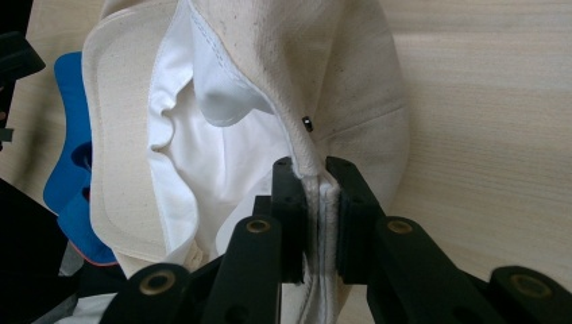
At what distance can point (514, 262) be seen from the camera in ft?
0.442

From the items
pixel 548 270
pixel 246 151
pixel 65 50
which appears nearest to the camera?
pixel 548 270

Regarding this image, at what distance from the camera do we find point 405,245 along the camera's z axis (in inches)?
2.52

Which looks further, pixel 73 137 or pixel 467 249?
pixel 73 137

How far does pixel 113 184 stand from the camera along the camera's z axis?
9.50 inches

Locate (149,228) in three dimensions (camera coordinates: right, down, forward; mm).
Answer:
(-110, 54, 235)

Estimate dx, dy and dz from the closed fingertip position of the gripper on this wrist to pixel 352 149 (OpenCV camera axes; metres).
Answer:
(0.021, -0.012, 0.019)

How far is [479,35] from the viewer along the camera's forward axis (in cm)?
15.2

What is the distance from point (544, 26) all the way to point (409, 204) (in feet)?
0.348

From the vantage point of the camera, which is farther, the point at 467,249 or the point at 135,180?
the point at 135,180

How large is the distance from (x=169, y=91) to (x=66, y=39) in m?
0.280

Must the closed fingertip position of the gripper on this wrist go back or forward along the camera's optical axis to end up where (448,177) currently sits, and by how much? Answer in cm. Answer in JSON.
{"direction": "forward", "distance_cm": 4.0}

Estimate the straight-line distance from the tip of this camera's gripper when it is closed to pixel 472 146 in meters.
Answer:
0.094

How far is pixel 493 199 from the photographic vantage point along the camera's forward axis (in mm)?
142

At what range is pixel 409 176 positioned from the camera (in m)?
0.161

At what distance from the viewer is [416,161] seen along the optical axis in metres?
0.160

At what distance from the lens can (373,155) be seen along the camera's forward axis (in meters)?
0.136

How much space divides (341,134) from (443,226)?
0.251 ft

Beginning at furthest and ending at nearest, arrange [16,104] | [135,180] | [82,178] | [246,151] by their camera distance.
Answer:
[16,104]
[82,178]
[135,180]
[246,151]

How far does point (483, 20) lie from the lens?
15.1cm

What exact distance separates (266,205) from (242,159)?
127mm

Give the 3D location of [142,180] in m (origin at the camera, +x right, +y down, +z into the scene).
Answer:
(-0.119, 0.015, 0.243)

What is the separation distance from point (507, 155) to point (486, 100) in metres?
0.029

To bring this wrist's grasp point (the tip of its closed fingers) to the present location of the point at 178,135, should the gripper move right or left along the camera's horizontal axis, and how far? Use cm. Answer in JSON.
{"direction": "left", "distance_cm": 9.2}

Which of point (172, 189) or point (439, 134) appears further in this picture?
point (172, 189)

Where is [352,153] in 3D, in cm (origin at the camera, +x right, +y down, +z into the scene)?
(3.0, -0.4, 13.2)

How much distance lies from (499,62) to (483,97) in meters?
0.019
